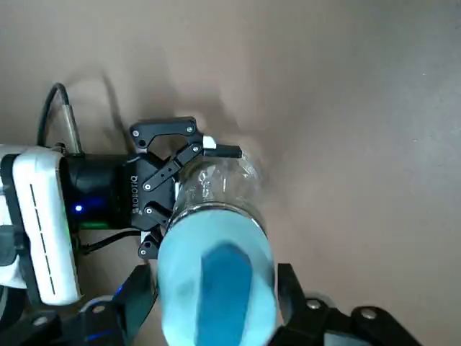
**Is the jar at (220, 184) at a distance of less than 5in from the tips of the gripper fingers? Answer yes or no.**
yes

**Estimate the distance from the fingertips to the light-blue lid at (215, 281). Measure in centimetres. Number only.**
4.6

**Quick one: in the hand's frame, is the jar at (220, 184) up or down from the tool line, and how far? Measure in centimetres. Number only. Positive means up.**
4.3

